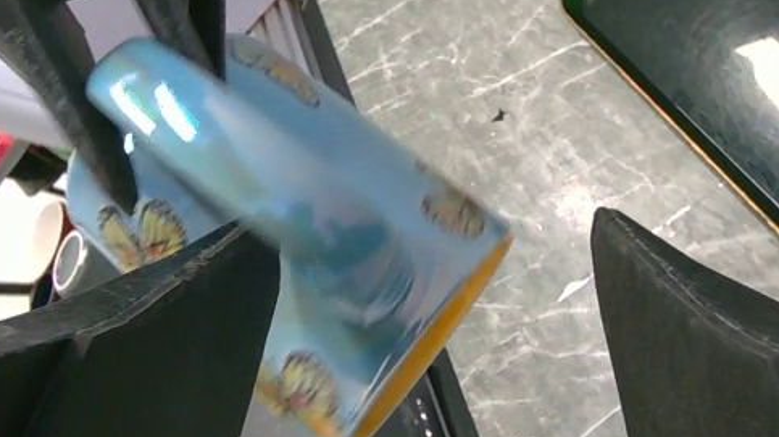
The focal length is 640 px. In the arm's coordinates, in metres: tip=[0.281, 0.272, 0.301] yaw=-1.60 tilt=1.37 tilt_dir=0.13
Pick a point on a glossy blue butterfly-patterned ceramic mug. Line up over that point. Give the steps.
Glossy blue butterfly-patterned ceramic mug: pixel (389, 250)
Going straight down, the gripper lands at: (434, 222)
Offset right in the picture: about -0.004 m
Offset up in the picture: about -0.008 m
Picture right, in the arm's axes = (cos(yaw), sin(yaw)) = (cos(-1.60), sin(-1.60)) = (-0.029, -1.000)
Picture up, in the arm's axes = (-sin(yaw), cos(yaw)) = (1.000, -0.029)
Move = offset right * picture right + offset up * picture up = -0.004 * (-0.029, -1.000) + (-0.008) * (1.000, -0.029) = (-0.008, 0.004) m
Goal = tip + move = (0.281, 0.272) + (-0.008, 0.004) = (0.273, 0.276) m
Length of the move = sqrt((-0.008)^2 + 0.004^2) = 0.009 m
Lined up before moving (within 0.02 m)? 0.009 < 0.02, so yes
